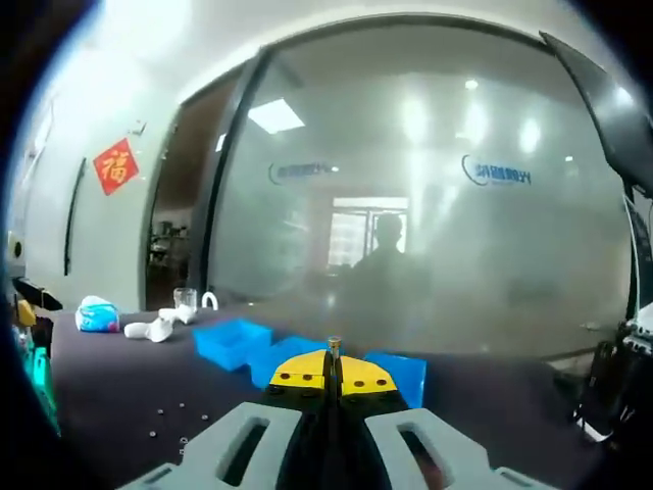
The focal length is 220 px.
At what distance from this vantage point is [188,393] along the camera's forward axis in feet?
0.726

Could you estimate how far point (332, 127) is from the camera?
656 millimetres

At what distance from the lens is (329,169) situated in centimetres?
64.6

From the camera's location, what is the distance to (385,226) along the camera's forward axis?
577mm

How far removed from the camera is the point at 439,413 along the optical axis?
0.244m

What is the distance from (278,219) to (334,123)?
1.278ft

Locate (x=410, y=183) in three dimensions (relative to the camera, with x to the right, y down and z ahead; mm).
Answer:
(201, -190, 559)

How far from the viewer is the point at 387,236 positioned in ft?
1.880

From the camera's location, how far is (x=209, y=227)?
2.601ft

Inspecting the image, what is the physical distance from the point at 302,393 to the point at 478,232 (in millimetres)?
580

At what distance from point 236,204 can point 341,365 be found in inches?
32.79

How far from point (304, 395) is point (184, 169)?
1.505 metres

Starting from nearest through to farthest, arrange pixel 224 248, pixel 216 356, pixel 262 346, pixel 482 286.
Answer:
pixel 216 356
pixel 262 346
pixel 482 286
pixel 224 248

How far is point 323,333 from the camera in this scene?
618 millimetres

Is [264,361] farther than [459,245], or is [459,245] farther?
[459,245]

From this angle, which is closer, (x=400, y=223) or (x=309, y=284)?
(x=400, y=223)

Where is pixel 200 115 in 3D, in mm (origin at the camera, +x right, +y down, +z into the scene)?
(-971, -955, 1068)

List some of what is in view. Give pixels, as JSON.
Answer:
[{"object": "small screw", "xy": [333, 347]}, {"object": "blue bins", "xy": [234, 342]}]
